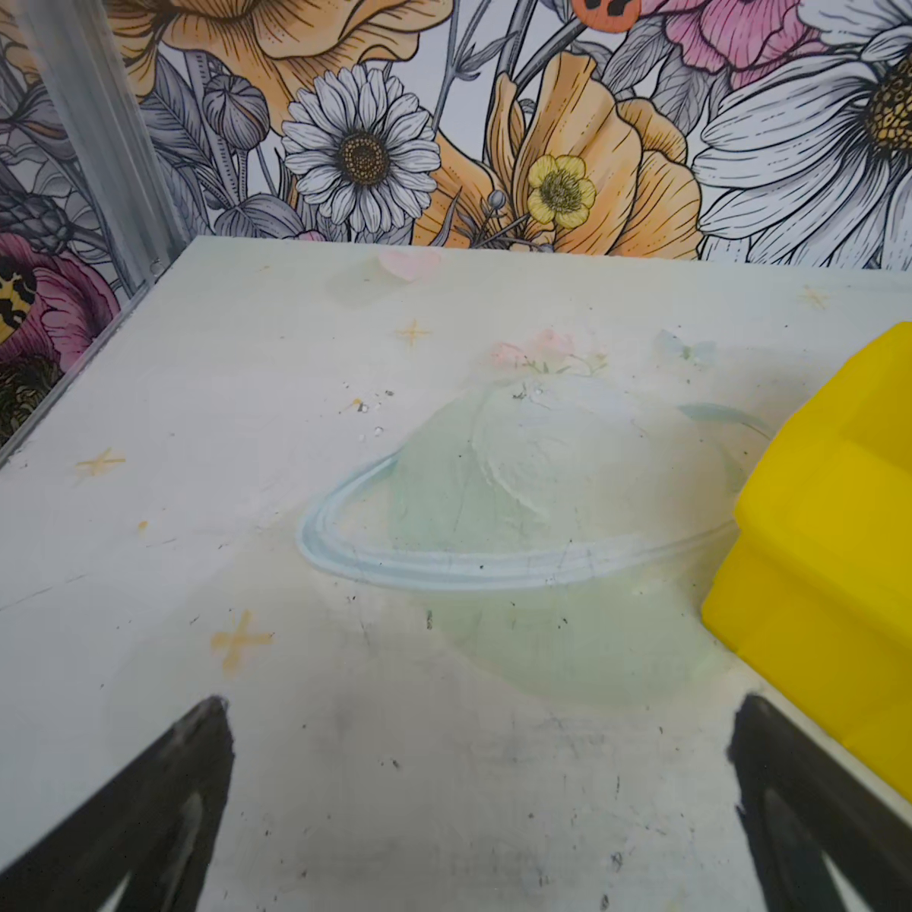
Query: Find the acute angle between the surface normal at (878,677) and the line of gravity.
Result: 86°
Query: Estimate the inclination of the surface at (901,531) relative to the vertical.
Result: 88°
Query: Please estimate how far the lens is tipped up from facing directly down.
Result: 43°
